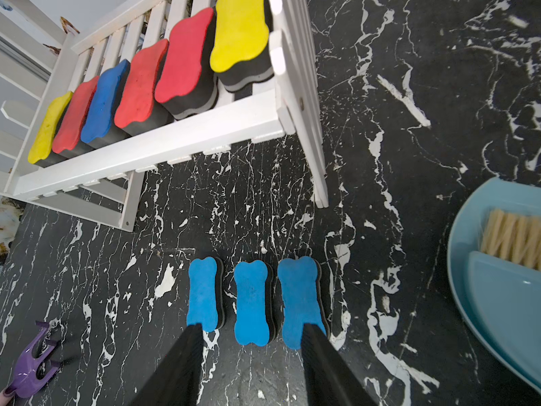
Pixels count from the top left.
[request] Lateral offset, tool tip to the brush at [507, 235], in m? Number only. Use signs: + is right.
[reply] 0.183
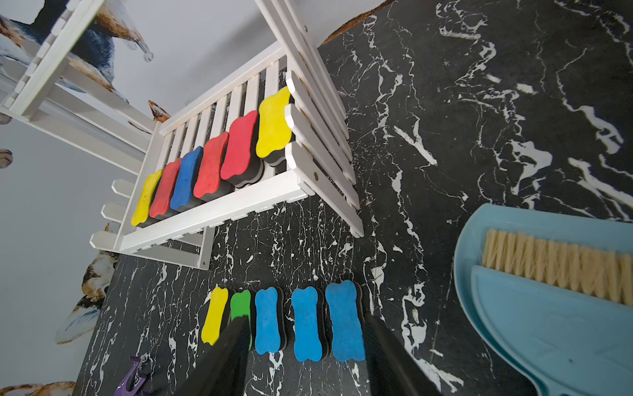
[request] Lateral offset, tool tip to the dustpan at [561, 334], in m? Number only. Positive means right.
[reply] 0.185
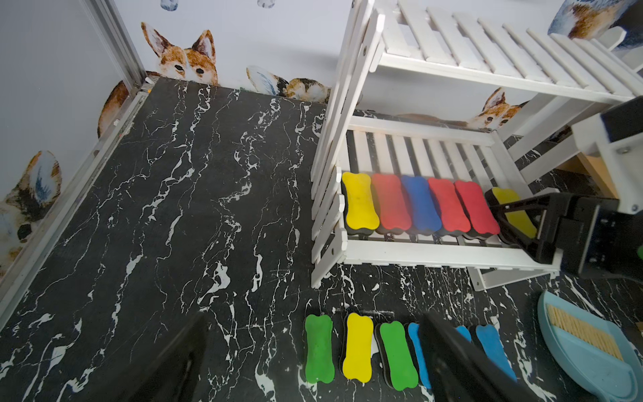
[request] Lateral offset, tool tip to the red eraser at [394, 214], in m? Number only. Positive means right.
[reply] 0.089
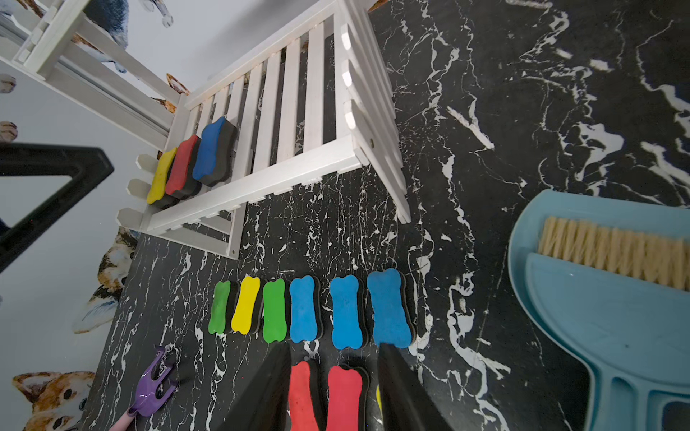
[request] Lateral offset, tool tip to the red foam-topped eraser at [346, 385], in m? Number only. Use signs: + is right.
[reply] 0.011
